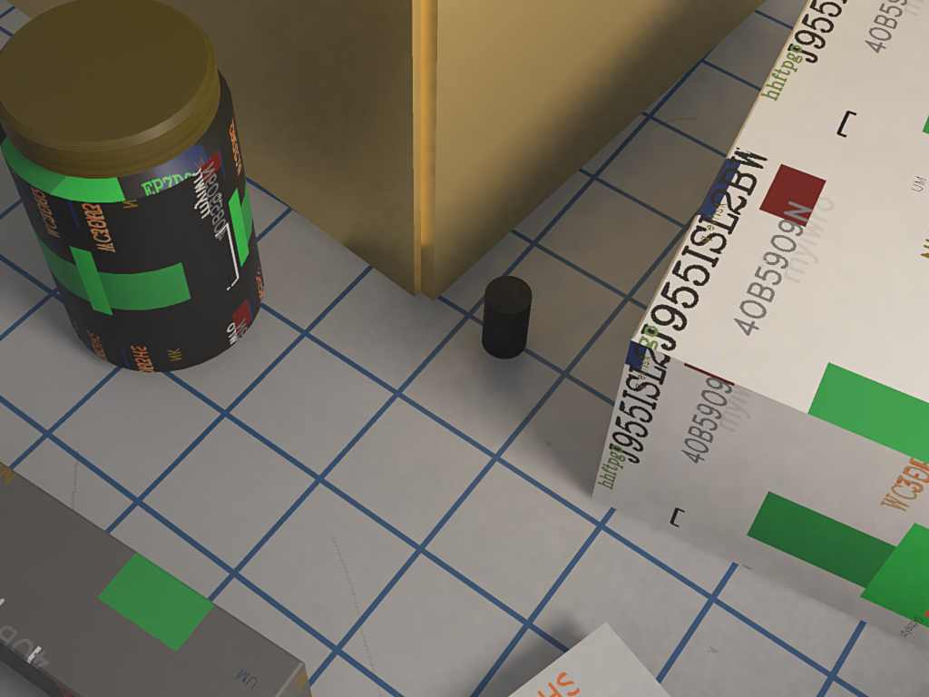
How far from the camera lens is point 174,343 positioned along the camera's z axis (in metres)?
0.419

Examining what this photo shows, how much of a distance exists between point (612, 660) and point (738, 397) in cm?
9.2

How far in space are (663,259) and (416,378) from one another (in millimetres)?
108

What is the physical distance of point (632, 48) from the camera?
470 millimetres

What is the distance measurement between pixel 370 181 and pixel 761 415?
16.3 centimetres

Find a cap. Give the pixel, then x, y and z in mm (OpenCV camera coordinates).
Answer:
(506, 317), at (14, -11, 424)

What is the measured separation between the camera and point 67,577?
0.357 m

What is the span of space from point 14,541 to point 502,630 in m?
0.149

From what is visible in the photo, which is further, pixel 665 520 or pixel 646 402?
pixel 665 520

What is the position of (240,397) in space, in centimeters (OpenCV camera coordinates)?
(-7.8, 1.7, 43.4)

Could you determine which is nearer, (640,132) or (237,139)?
(237,139)

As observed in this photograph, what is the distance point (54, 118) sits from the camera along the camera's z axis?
1.140 feet

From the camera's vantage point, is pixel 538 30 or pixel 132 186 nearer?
pixel 132 186

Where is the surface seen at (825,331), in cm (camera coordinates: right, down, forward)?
(9.9, -0.5, 34.0)

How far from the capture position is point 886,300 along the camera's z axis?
34.6 cm

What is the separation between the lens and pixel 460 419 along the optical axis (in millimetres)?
431

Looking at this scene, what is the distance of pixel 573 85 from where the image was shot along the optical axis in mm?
447

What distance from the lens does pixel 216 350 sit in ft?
1.422
